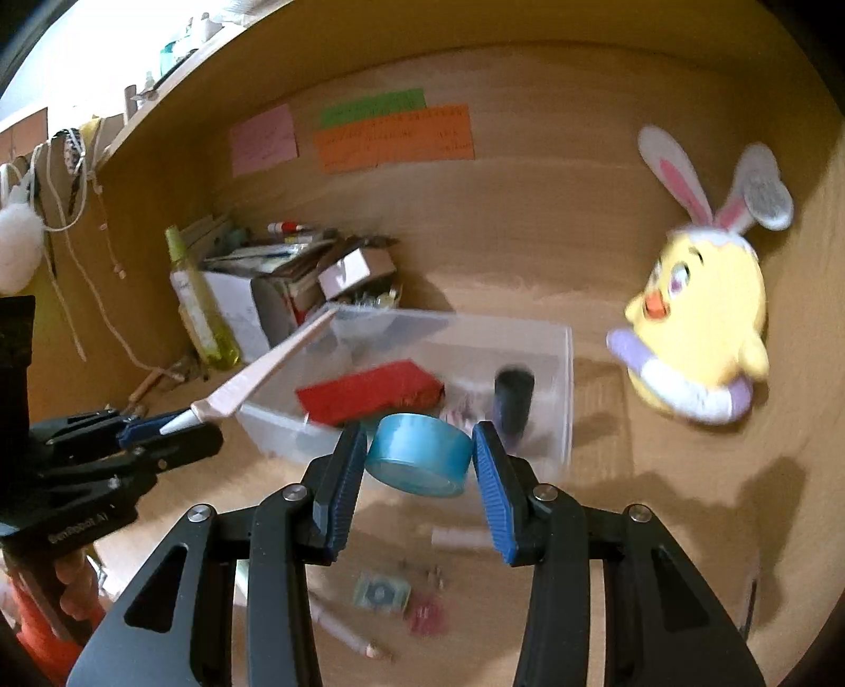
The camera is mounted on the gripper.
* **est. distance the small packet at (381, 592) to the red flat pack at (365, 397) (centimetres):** 16.0
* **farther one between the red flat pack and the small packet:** red flat pack
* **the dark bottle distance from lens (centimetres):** 19.4
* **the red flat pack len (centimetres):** 12.8
